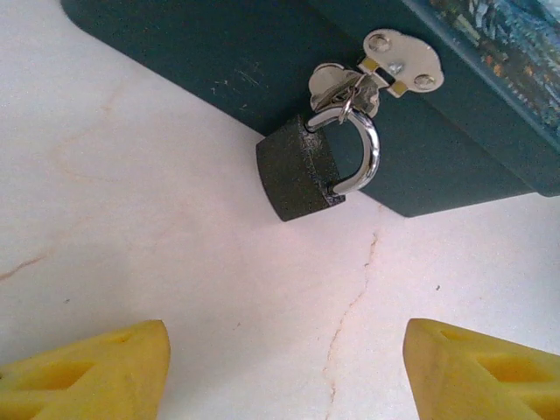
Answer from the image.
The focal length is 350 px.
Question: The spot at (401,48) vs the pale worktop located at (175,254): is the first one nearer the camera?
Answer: Yep.

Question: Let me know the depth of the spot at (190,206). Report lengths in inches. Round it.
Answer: 5 in.

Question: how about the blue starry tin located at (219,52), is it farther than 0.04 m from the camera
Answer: Yep.

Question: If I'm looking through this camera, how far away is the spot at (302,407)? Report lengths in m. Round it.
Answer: 0.12 m.

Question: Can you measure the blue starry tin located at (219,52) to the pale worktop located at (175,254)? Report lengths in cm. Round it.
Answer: 6 cm.

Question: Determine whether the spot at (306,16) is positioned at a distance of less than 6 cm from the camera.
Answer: Nope.

